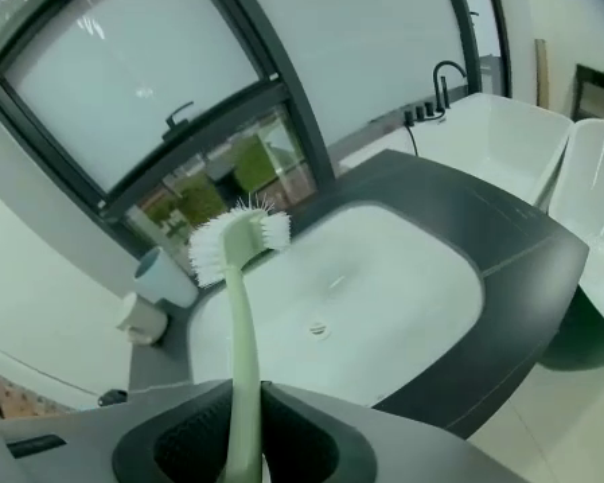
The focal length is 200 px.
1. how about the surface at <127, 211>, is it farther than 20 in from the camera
yes
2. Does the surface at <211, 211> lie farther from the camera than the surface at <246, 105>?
yes
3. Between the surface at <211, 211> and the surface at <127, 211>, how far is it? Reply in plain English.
Measured in 3D, the distance from the surface at <127, 211> to the surface at <211, 211> is 16.7 in.
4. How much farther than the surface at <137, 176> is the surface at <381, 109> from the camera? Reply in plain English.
From the viewpoint, the surface at <381, 109> is farther than the surface at <137, 176> by approximately 20.4 in.
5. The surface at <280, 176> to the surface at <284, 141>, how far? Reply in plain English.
The segment joining the surface at <280, 176> and the surface at <284, 141> has a length of 7.4 in.
